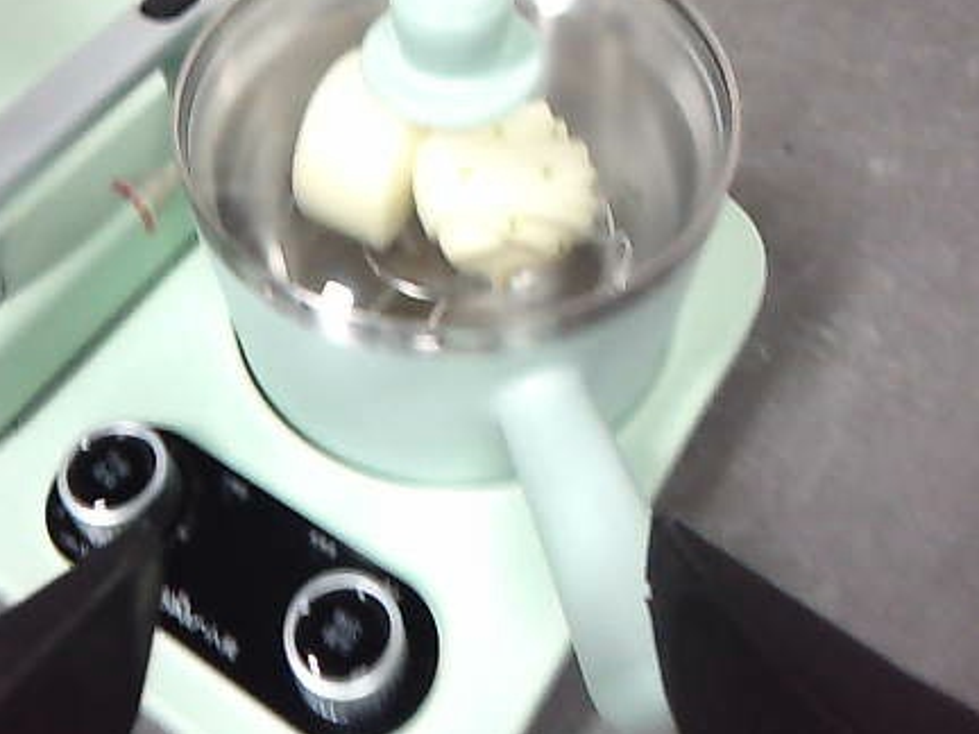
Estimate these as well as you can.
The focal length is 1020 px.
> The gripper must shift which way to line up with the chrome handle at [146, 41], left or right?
left
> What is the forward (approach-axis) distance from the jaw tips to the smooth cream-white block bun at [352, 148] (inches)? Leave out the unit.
8.0
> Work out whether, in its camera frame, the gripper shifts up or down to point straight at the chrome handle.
up
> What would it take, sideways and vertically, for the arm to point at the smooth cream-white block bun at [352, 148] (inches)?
left by 0.6, then up by 0.2
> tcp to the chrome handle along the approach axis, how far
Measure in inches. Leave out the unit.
9.5
